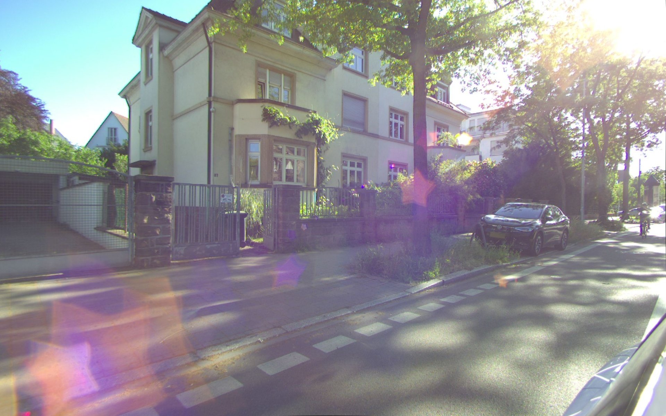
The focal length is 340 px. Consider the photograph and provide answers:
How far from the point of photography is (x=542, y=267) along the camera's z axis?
28.2ft

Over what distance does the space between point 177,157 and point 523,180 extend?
2440cm

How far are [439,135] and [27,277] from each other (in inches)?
892

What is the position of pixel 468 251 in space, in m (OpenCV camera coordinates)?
(3.66, 1.18, 8.98)

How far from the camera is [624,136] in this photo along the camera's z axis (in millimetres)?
32069

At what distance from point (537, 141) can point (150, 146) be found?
2859 centimetres

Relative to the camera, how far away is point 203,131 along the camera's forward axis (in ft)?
45.0

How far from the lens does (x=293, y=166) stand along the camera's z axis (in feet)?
59.3

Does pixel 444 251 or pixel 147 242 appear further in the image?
pixel 444 251

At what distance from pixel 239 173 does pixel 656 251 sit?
1471cm

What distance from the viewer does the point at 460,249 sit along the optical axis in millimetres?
8611

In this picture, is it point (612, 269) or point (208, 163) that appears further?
point (208, 163)

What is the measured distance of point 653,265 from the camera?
28.6 ft

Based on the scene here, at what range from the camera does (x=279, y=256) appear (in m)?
8.42

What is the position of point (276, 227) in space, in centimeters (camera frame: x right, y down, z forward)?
(-143, 61, 944)

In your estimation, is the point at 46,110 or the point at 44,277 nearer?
the point at 44,277

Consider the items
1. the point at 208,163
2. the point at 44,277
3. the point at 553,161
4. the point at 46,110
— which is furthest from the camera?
the point at 46,110

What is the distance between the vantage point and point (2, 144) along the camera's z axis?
24175mm

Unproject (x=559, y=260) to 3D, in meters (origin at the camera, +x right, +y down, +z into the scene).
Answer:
(6.44, 1.53, 9.61)

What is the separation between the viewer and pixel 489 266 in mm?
8143

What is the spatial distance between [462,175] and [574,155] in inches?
734

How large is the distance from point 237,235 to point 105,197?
16.9ft

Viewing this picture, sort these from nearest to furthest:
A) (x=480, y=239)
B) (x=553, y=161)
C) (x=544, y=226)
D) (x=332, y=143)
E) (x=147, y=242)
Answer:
(x=147, y=242)
(x=480, y=239)
(x=544, y=226)
(x=332, y=143)
(x=553, y=161)
